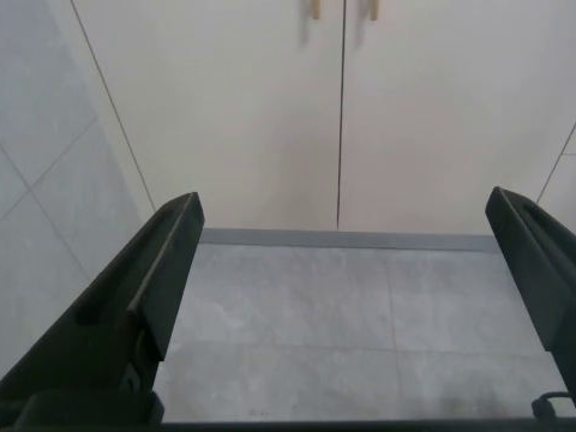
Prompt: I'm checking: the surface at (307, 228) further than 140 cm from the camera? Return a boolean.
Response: False

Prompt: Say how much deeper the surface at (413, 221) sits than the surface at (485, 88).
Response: The extra depth of the surface at (413, 221) over the surface at (485, 88) is 23.5 cm.

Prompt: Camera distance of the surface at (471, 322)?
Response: The scene depth at the surface at (471, 322) is 84.2 cm.

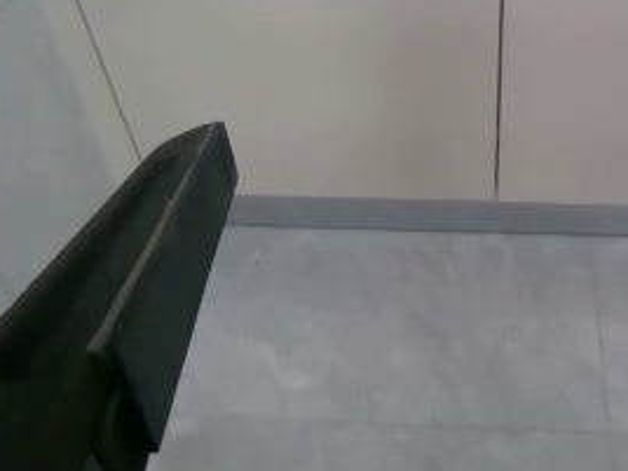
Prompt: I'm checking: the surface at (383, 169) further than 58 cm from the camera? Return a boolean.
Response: True

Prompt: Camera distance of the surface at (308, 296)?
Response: The scene depth at the surface at (308, 296) is 99.7 cm.

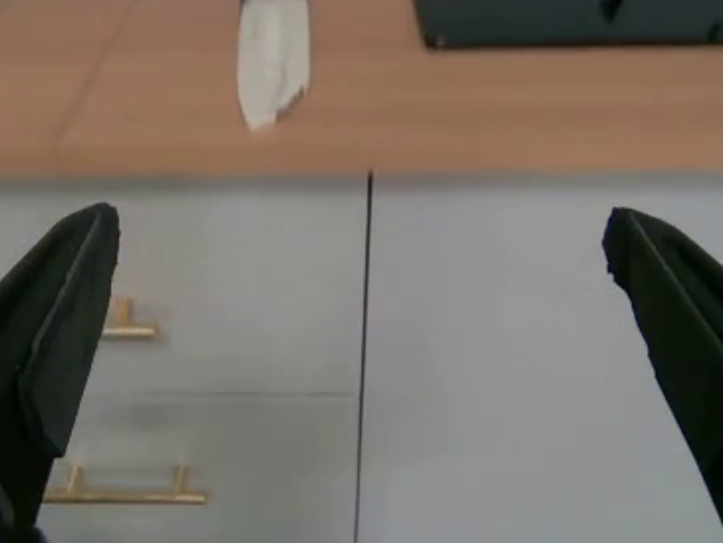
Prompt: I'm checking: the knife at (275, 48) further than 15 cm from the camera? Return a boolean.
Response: True

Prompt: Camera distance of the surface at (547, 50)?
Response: The scene depth at the surface at (547, 50) is 38.3 cm.

